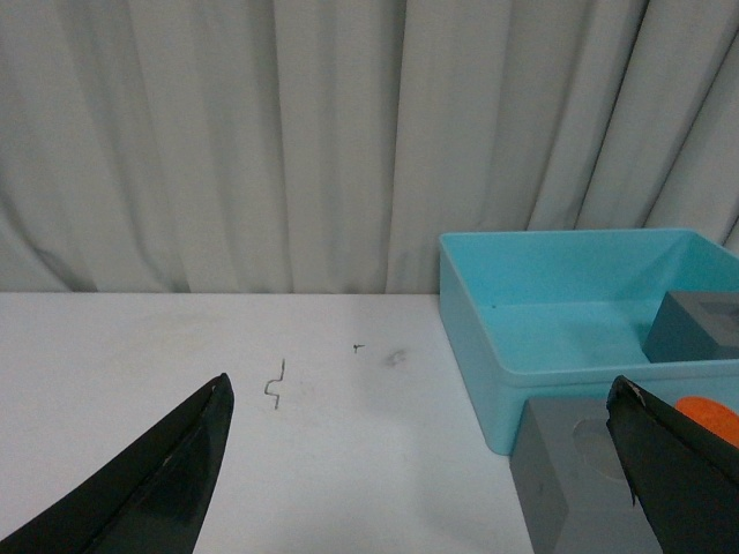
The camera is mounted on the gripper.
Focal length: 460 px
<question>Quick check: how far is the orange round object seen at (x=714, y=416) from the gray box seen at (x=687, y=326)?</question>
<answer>12.9 centimetres.</answer>
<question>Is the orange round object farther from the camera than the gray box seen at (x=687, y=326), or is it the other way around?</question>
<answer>The gray box.</answer>
